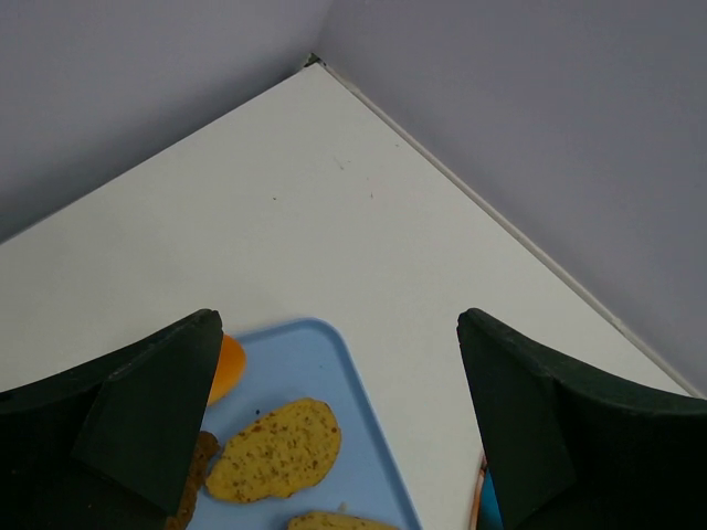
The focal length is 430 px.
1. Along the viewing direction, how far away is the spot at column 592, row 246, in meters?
The camera is 0.601 meters from the spot at column 592, row 246.
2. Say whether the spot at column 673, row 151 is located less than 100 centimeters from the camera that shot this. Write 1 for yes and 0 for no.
1
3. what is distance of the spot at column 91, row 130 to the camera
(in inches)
14.8 inches from the camera.
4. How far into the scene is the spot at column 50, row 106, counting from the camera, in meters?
I'd say 0.326 meters.
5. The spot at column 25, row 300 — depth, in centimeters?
It's 30.3 centimeters away.
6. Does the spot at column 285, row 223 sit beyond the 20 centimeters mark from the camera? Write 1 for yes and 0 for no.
1
